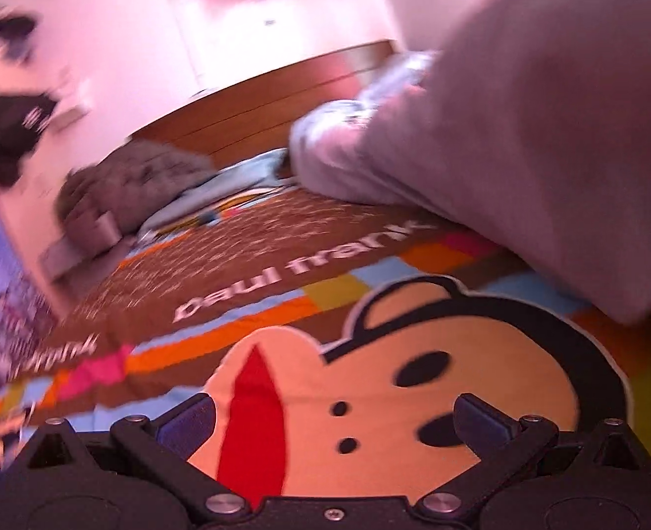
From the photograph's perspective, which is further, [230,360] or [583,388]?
[230,360]

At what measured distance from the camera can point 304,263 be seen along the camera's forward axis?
0.537m

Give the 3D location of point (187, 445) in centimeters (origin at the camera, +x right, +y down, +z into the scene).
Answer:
(-4.3, 5.5, 9.9)

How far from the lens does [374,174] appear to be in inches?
25.39

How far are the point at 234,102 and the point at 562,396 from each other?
71.99 inches

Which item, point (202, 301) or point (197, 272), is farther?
point (197, 272)

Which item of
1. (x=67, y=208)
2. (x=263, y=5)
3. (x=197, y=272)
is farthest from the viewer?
(x=263, y=5)

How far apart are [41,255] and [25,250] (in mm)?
90

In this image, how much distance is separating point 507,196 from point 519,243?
1.45 inches

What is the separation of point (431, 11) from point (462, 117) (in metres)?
1.519

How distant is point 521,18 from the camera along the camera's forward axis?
0.478ft

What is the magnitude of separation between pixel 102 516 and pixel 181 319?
49.5 cm

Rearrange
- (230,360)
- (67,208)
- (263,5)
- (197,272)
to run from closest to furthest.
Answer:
(230,360), (197,272), (67,208), (263,5)

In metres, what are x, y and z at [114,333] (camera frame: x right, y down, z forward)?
(-0.356, 0.106, 0.544)

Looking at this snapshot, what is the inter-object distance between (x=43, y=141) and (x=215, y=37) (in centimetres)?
104.9

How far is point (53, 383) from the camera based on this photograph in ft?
1.452

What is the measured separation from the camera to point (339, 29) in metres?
1.680

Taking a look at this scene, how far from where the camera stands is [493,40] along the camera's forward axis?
0.589 ft

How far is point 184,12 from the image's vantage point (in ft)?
5.030

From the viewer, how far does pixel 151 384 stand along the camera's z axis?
35.5 cm

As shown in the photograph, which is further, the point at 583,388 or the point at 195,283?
the point at 195,283

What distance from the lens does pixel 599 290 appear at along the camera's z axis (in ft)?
0.576

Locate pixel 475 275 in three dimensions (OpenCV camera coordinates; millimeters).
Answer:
(147, 8, 344)
